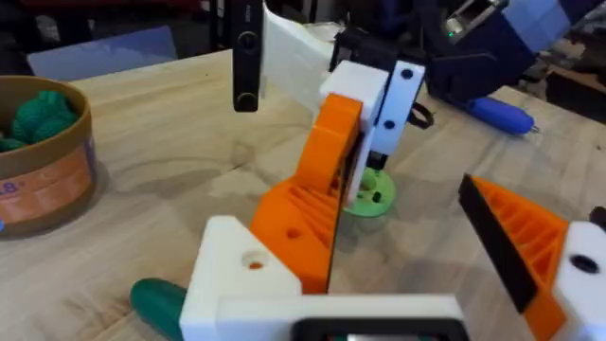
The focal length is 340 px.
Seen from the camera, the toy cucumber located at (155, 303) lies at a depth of 260 millimetres.
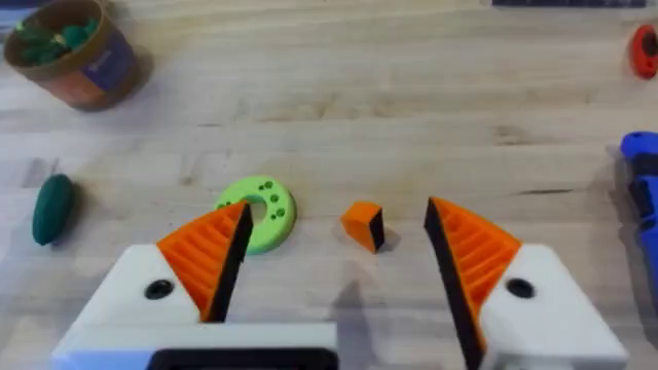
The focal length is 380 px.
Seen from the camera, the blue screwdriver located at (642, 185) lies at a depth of 349 millimetres.
